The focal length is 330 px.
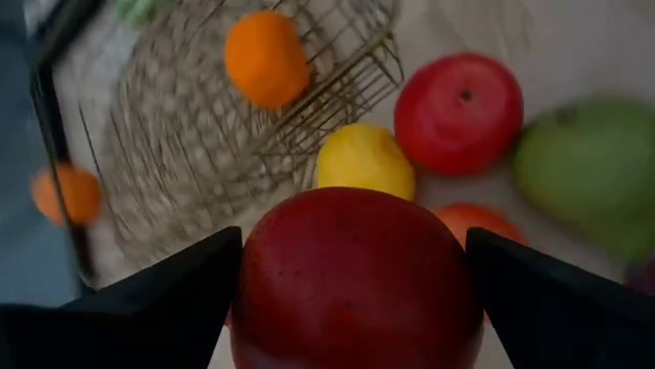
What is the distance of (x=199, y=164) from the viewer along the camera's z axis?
0.369 metres

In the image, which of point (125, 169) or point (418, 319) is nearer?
point (418, 319)

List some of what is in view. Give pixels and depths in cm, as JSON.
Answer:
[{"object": "dark red apple", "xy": [352, 277], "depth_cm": 8.8}]

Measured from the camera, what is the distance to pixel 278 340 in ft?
0.281

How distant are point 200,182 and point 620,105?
0.355m

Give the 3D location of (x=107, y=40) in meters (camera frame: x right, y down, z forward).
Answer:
(-0.330, -0.218, 0.487)

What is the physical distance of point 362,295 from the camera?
0.281 feet

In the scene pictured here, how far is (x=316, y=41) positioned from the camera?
0.315 m

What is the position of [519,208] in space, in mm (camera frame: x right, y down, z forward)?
(136, 15, 237)

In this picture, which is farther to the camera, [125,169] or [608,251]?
[125,169]

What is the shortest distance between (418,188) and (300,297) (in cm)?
20.0

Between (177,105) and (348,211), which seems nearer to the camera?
(348,211)

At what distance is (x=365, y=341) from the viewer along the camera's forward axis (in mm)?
83

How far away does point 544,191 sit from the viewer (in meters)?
0.189

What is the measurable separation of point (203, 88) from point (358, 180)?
0.248 metres

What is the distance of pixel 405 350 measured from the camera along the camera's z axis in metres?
0.084

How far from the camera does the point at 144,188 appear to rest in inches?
15.96

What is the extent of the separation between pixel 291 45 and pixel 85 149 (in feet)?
1.322
